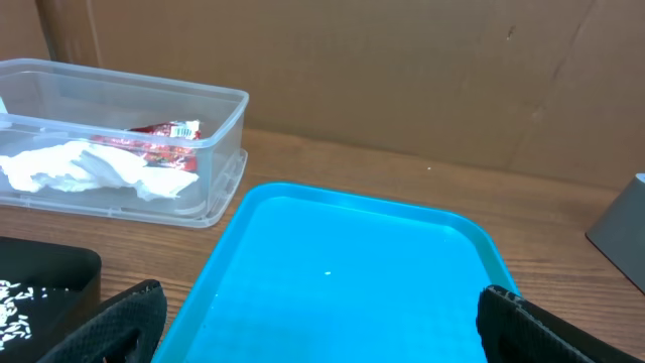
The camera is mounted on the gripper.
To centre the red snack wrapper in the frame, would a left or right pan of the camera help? left
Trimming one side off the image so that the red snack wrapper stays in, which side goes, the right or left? right
